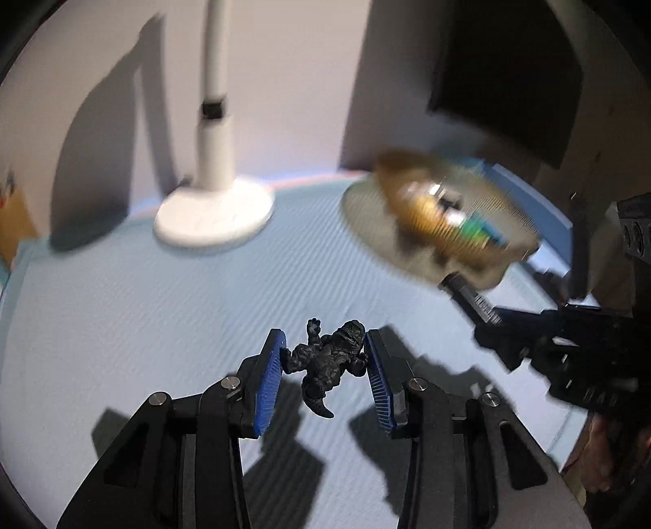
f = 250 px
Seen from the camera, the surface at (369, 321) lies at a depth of 9 in.
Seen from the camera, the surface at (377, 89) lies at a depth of 14 in.
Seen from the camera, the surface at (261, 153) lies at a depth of 14 in.
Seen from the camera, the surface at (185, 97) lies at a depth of 10 in.
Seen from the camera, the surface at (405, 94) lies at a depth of 15 in.
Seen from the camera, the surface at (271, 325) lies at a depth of 8 in.
